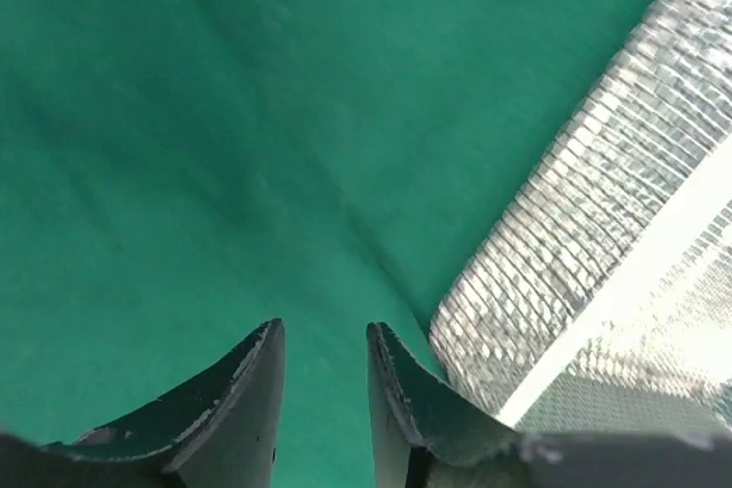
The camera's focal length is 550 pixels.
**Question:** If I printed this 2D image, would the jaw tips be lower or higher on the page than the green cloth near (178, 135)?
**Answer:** Lower

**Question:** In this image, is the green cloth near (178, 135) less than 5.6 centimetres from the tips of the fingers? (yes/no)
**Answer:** No

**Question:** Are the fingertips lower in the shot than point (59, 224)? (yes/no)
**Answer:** Yes

